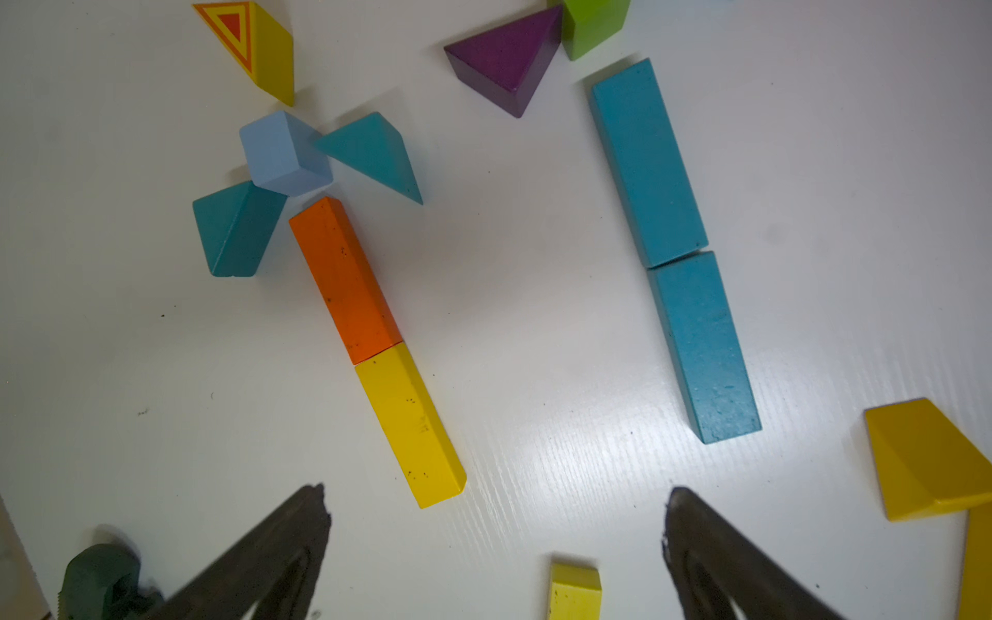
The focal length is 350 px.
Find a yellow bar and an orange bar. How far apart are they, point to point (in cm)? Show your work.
Yellow bar: at (390, 380), depth ≈ 20.3 cm
Orange bar: at (322, 227), depth ≈ 20.0 cm
Offset in the image plane ≈ 9.2 cm
Depth offset = 20.3 − 20.0 = 0.3 cm
Total distance = √(offset in the image plane² + depth offset²) = √(9.2² + 0.3²) = 9.2 cm
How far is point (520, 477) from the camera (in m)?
0.212
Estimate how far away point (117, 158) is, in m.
0.233
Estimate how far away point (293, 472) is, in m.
0.236
